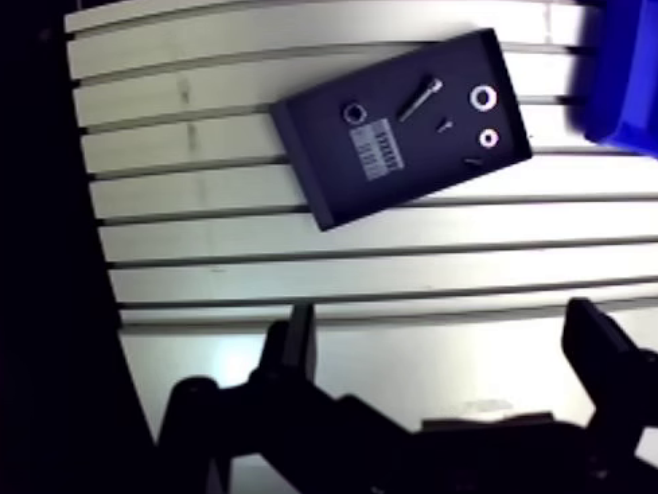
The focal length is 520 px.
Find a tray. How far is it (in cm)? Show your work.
Position in the image: (334, 191)
Edges: (379, 63), (425, 195)
Apparent size = √((425 − 379)² + (195 − 63)²) = 140 px
Real size ≈ 12.9 cm
Depth = focal length × real size / apparent size = 520 × 12.9 / 140 = 47.9 cm
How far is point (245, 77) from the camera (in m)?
0.450
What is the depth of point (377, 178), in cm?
48.1
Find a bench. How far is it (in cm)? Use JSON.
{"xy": [389, 265], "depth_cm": 52.3}
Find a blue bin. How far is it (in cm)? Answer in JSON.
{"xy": [616, 92], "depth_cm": 39.4}
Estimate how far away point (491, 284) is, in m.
0.530
